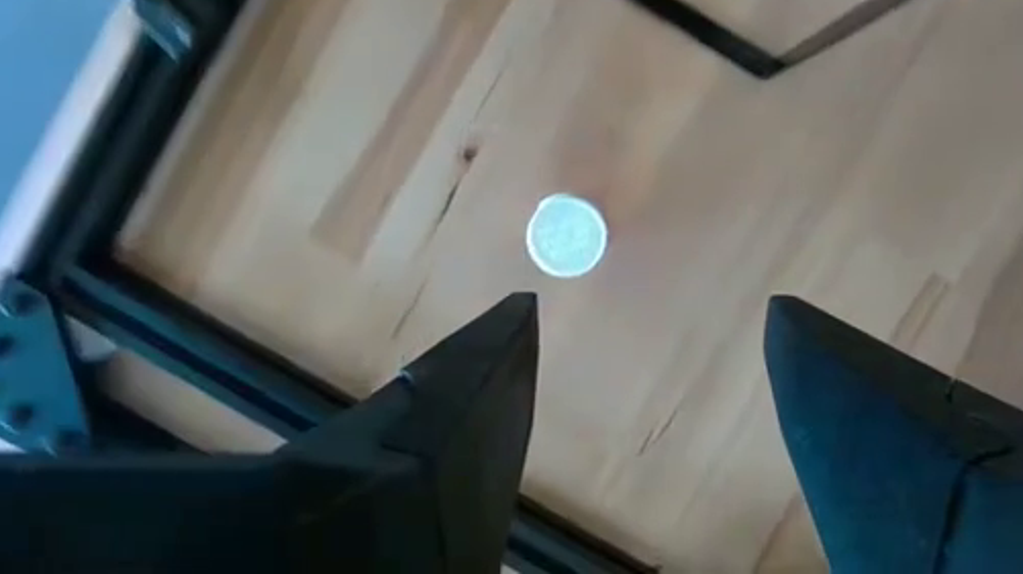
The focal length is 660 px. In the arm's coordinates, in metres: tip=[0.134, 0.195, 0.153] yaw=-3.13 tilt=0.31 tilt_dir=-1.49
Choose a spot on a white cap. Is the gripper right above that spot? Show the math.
White cap: pixel (566, 225)
Where the gripper would land: (639, 239)
Offset right in the image ≈ -0.026 m
Offset up in the image ≈ 0.009 m
Image right, in the arm's axes = (cos(yaw), sin(yaw)) = (cos(-3.13), sin(-3.13)) = (-1.000, -0.012)
Image up, in the arm's axes = (-sin(yaw), cos(yaw)) = (0.012, -1.000)
Move = offset right * image right + offset up * image up = -0.026 * (-1.000, -0.012) + 0.009 * (0.012, -1.000) = (0.026, -0.009) m
New position = tip + move = (0.134, 0.195) + (0.026, -0.009) = (0.160, 0.186) m
Length of the move = sqrt(0.026^2 + (-0.009)^2) = 0.028 m
Lined up (within 0.02 m)? 0.028 >= 0.02, so no
